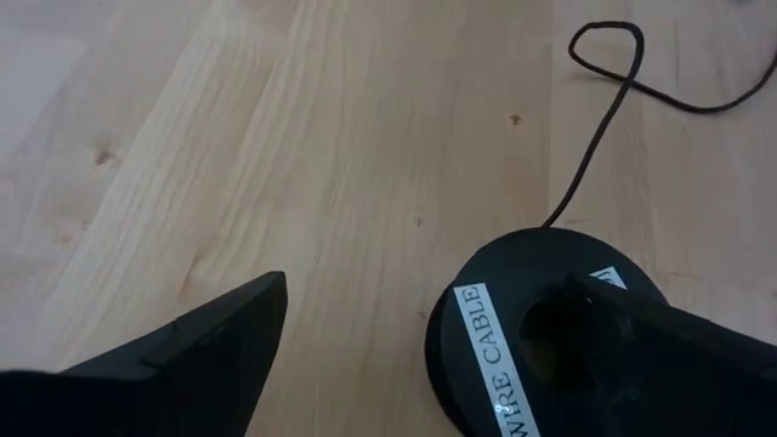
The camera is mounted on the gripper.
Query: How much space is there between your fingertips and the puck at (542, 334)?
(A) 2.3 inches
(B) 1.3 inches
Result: (B)
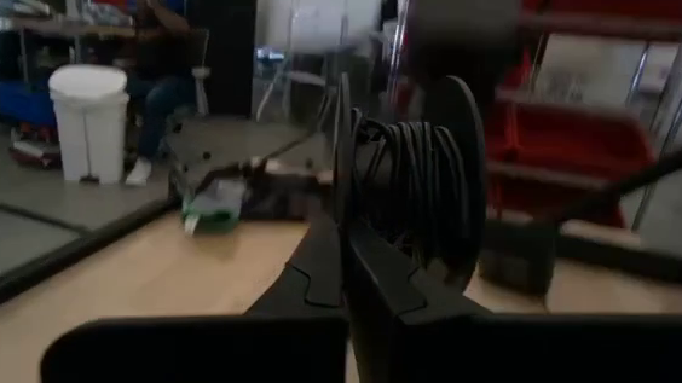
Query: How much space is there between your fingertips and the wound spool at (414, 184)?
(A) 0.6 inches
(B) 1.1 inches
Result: (B)
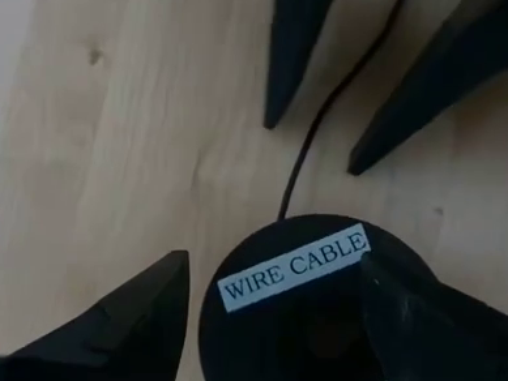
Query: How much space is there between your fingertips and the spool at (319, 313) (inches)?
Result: 0.8 inches.
